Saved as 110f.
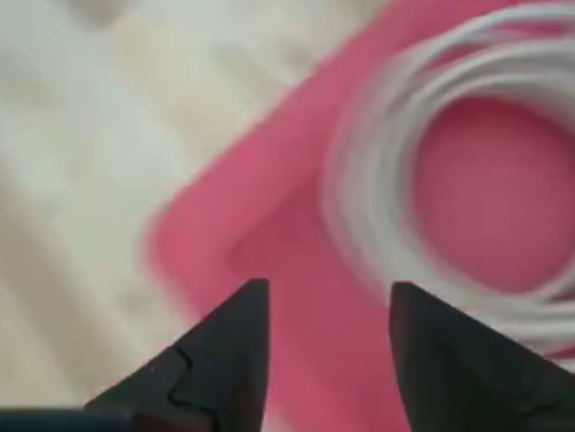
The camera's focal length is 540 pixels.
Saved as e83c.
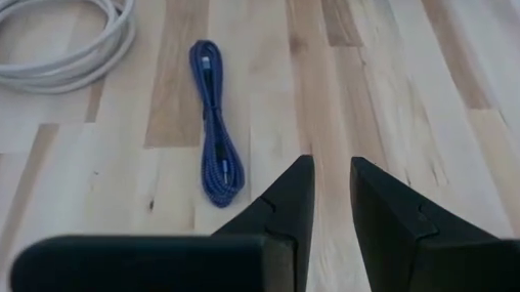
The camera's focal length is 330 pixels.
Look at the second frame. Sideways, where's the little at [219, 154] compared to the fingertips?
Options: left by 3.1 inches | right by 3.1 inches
left by 3.1 inches
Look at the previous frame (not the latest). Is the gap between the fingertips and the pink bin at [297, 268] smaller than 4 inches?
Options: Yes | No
No
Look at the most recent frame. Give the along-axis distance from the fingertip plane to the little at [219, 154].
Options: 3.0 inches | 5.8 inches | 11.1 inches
5.8 inches
